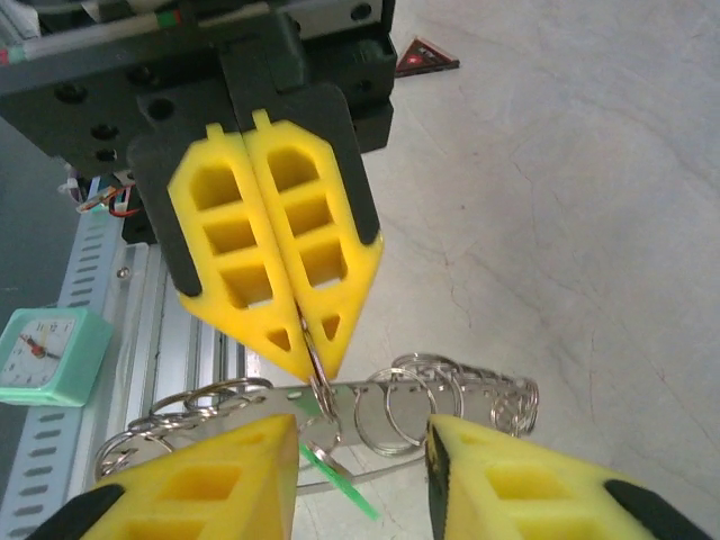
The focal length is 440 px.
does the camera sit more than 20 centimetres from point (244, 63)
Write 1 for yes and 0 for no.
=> 0
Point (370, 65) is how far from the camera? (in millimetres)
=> That's 132 millimetres.
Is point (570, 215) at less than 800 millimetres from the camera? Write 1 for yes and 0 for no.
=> 1
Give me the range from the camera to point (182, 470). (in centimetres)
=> About 6.9 centimetres.
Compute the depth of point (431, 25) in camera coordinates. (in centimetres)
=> 48.6 centimetres, roughly.
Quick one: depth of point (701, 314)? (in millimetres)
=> 278 millimetres.
